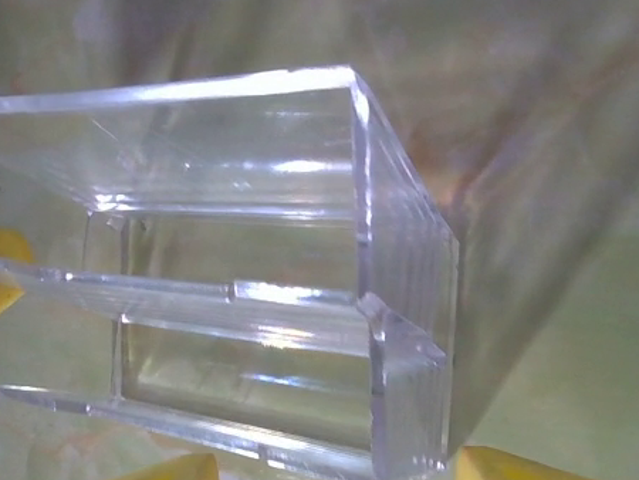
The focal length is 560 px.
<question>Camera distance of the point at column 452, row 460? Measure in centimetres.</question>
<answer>approx. 13.3 centimetres</answer>
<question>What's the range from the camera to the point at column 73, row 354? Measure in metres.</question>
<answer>approx. 0.186 metres</answer>
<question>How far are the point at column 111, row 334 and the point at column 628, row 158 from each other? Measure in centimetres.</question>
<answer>approx. 15.4 centimetres</answer>
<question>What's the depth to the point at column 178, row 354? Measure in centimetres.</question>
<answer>approx. 16.7 centimetres</answer>
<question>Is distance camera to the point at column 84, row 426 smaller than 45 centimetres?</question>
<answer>yes</answer>
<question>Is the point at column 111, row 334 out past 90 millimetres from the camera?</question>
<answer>yes</answer>
